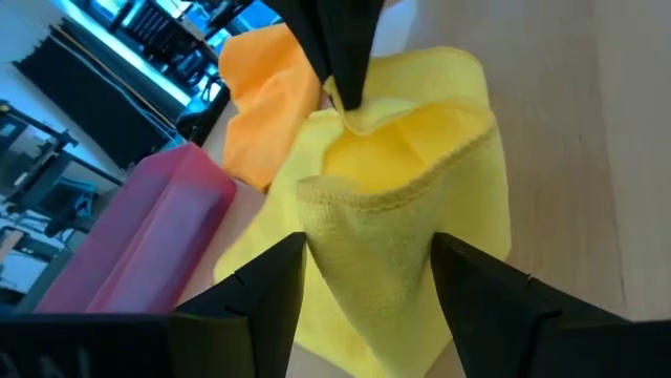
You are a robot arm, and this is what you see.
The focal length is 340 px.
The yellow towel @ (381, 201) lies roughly 0.026 m from the fingertips.
